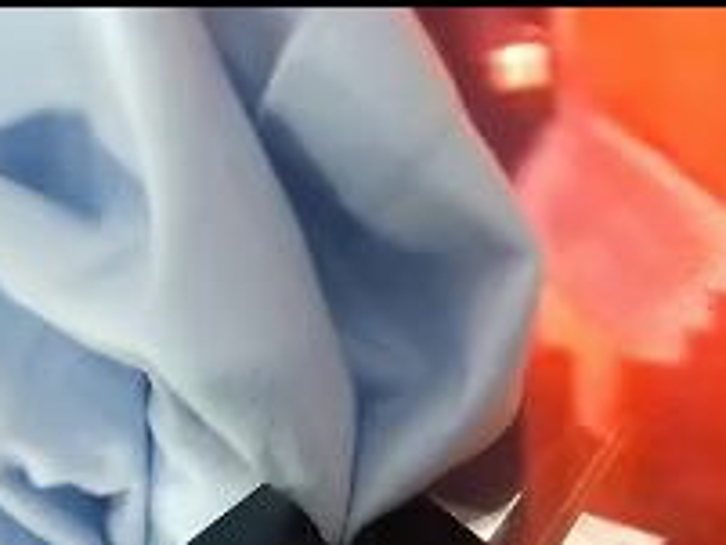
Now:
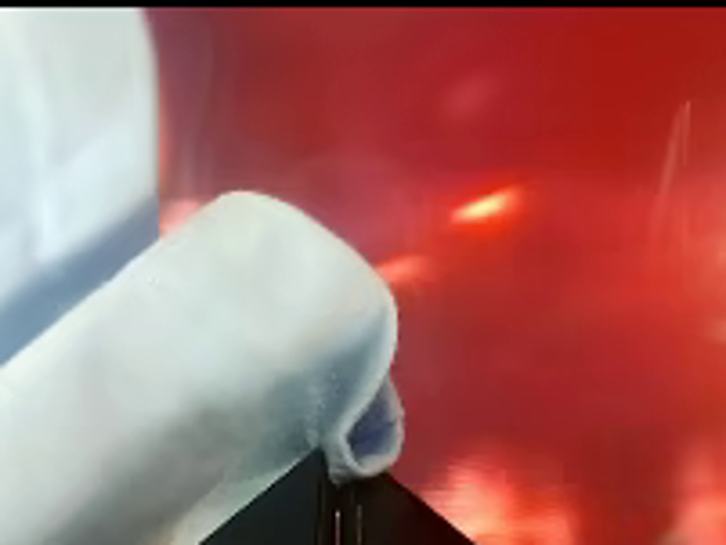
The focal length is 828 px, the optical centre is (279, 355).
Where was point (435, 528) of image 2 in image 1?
on the gripper
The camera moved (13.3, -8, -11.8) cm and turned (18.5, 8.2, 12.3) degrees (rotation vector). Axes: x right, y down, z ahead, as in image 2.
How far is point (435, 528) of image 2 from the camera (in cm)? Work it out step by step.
Match in image 1: it moves with the camera, so can't triangulate
Depth ≈ 12.6 cm
